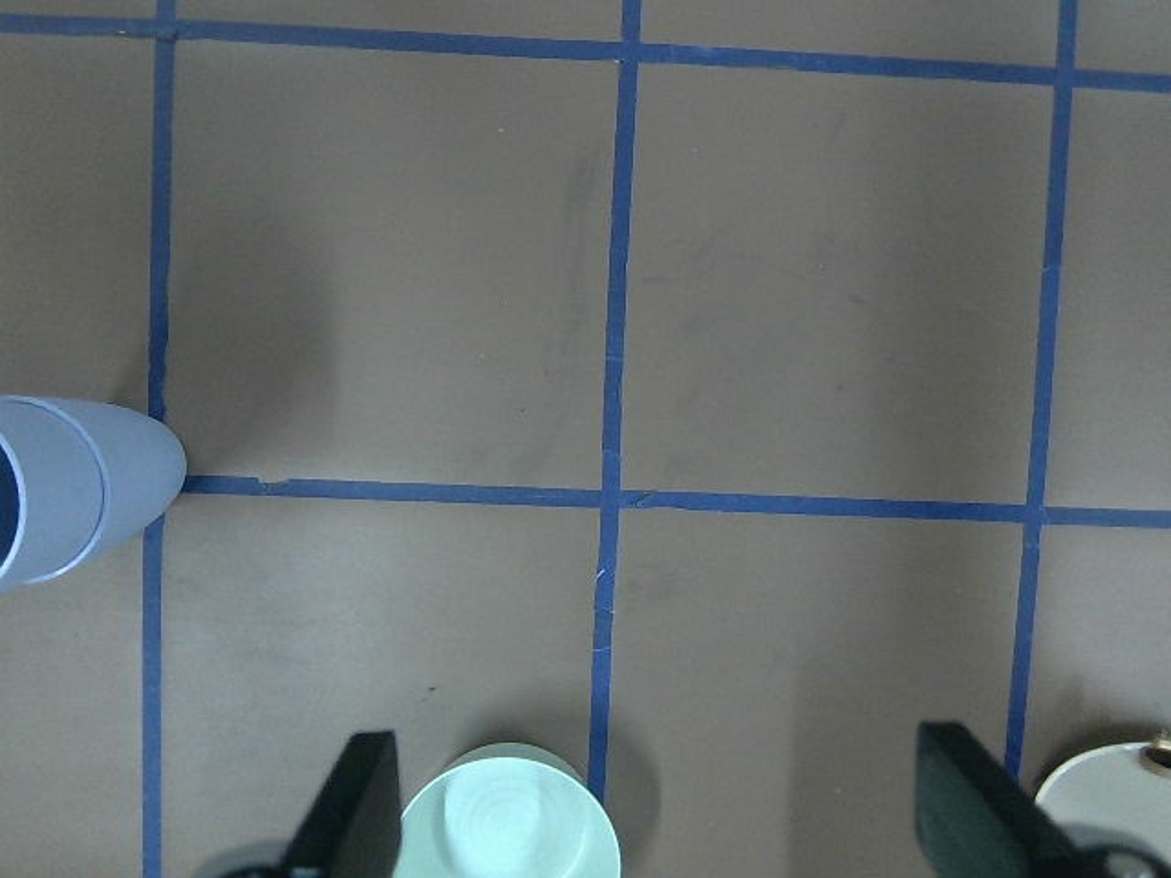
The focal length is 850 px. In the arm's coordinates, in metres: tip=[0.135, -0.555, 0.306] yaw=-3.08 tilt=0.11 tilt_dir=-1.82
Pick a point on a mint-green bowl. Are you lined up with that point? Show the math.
Mint-green bowl: pixel (511, 829)
Spot straight below the gripper: (595, 542)
Gap right in the picture ≈ -0.049 m
Gap up in the picture ≈ -0.159 m
Picture right, in the arm's axes = (cos(yaw), sin(yaw)) = (cos(-3.08), sin(-3.08)) = (-0.998, -0.062)
Picture up, in the arm's axes = (-sin(yaw), cos(yaw)) = (0.062, -0.998)
Move = gap right × picture right + gap up × picture up = -0.049 × (-0.998, -0.062) + (-0.159) × (0.062, -0.998) = (0.039, 0.162) m
Target = tip + move = (0.135, -0.555) + (0.039, 0.162) = (0.174, -0.393) m
Length of the move = √(0.039² + 0.162²) = 0.167 m
Lined up (within 0.02 m)? 0.167 ≥ 0.02, so no
